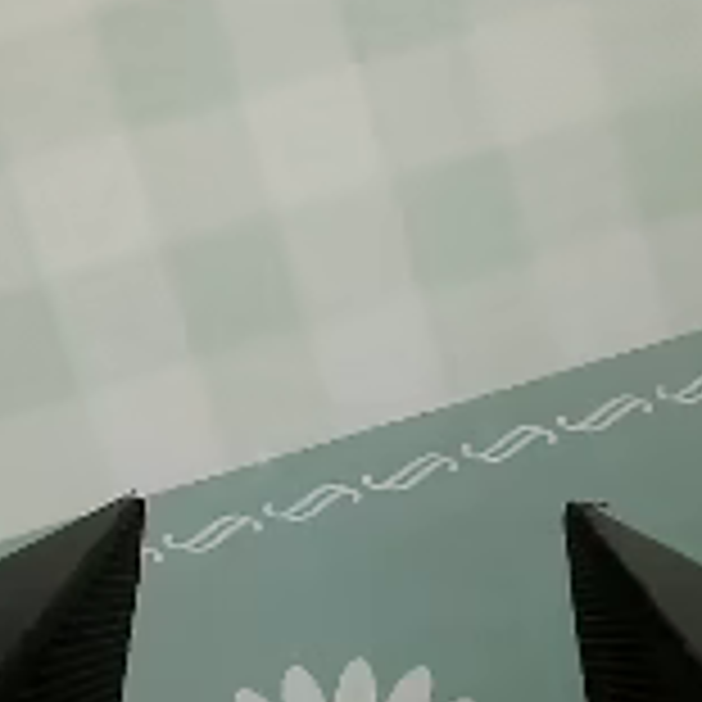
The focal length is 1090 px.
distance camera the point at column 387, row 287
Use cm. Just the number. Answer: 36.3
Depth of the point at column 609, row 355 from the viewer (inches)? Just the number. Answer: 14.6
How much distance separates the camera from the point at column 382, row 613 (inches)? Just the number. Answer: 14.5
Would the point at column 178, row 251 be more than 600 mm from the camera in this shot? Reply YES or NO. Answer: NO.
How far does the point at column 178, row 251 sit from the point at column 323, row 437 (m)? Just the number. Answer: 0.078
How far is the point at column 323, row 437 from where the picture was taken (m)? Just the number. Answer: 0.366
